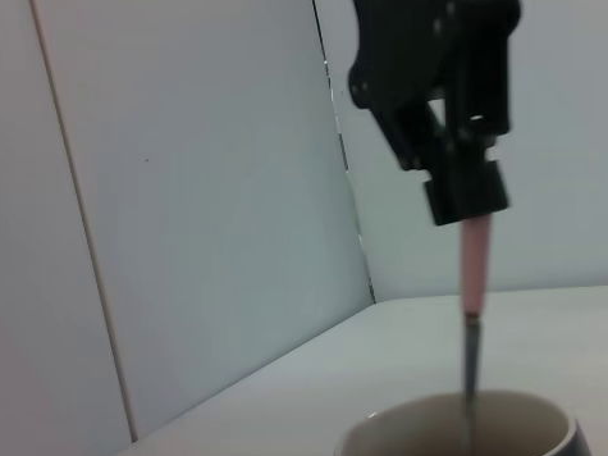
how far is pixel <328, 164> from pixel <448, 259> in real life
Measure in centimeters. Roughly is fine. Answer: 17 cm or so.
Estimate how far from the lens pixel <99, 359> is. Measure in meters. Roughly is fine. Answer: Pixel <99, 359> sits about 0.59 m away.
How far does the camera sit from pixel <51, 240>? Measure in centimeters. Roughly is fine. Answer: It's about 56 cm away.
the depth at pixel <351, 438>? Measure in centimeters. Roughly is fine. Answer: Roughly 27 cm.
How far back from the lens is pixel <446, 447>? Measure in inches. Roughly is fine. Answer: Pixel <446, 447> sits about 11 in away.
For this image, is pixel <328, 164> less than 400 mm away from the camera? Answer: Nope.
